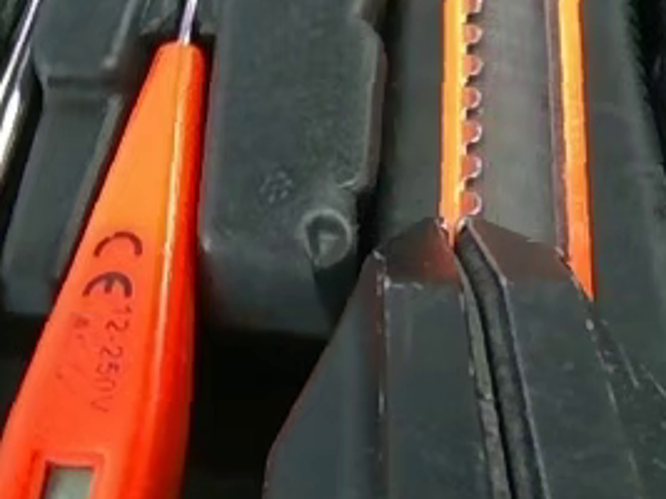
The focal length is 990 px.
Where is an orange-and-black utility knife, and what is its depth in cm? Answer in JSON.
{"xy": [512, 26], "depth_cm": 11.8}
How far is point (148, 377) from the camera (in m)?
0.100
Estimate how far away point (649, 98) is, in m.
0.116
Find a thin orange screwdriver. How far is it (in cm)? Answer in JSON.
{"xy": [88, 425], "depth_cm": 9.6}
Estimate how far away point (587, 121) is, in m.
0.112
